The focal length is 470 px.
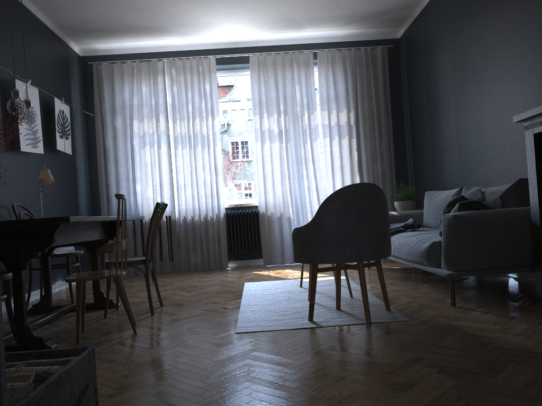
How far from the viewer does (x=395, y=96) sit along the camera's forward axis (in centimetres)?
638

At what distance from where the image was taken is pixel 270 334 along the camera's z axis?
2.59 m

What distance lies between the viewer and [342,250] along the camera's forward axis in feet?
8.86

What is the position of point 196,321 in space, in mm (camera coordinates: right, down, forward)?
(-484, 724, 3054)

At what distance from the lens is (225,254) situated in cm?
611

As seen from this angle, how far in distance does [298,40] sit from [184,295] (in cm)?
392

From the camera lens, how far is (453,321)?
8.56ft

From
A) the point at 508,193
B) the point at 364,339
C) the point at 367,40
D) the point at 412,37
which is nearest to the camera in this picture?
the point at 364,339

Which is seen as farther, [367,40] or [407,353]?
[367,40]

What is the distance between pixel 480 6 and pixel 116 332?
13.1 feet

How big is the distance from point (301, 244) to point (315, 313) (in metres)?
0.52

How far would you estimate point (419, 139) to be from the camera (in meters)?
5.86

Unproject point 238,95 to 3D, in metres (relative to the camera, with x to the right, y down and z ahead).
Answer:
(-0.45, -1.60, 6.53)

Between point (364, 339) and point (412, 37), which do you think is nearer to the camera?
point (364, 339)

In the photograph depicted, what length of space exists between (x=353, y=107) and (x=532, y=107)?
9.51ft

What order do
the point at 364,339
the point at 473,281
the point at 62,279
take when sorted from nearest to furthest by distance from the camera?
1. the point at 364,339
2. the point at 473,281
3. the point at 62,279

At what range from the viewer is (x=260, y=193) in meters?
6.12

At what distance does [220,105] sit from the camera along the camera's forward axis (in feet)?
21.3

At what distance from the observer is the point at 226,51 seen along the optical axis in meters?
6.32

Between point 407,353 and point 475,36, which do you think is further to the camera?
point 475,36

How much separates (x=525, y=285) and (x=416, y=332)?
5.32 ft

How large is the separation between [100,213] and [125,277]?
99cm

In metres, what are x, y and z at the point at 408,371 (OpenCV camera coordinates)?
(0.55, 0.64, 1.88)
